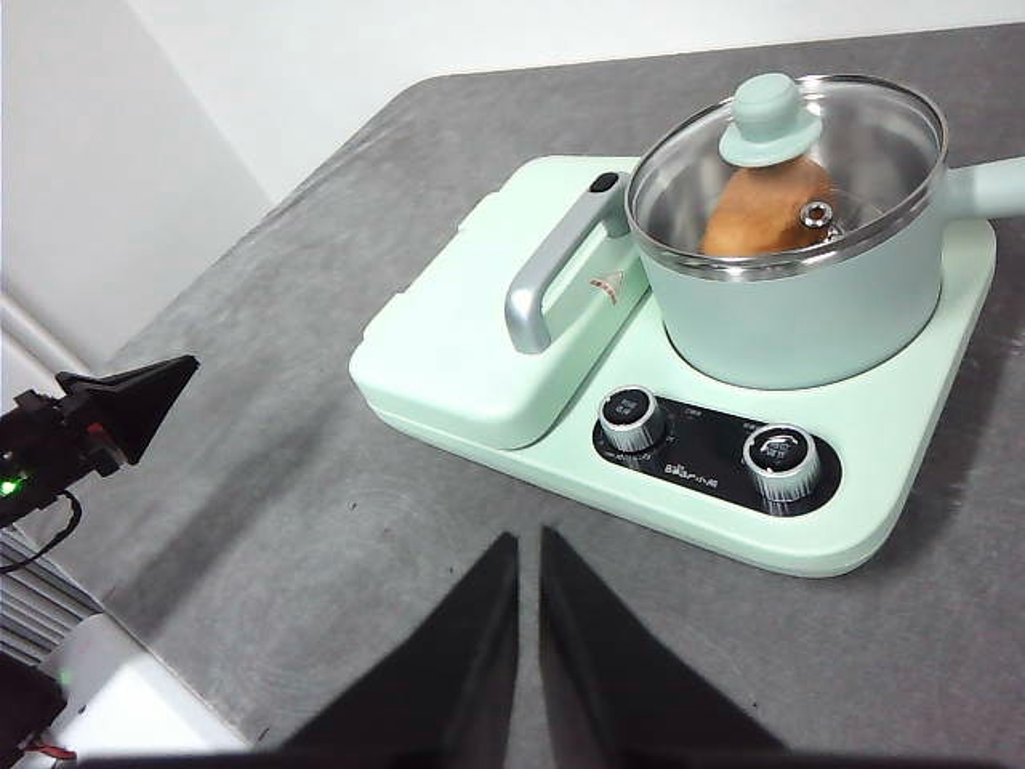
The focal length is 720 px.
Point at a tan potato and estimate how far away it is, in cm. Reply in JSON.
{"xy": [759, 207], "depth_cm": 36.7}
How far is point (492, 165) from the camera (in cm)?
81.0
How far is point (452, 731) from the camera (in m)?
0.069
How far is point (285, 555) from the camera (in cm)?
52.7
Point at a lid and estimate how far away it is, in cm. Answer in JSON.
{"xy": [870, 132], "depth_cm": 36.8}
